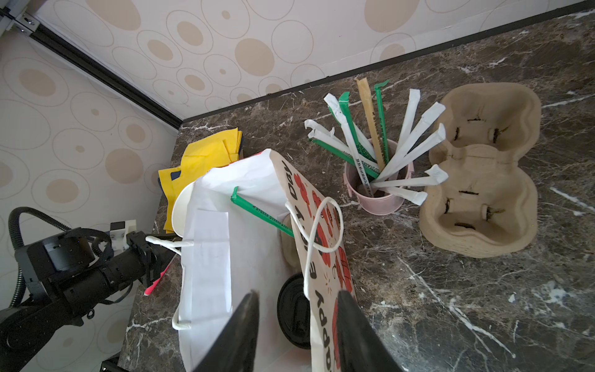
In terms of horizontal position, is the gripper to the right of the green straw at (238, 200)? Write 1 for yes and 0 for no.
1
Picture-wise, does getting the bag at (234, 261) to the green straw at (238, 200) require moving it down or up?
up
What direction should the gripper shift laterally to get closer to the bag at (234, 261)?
left
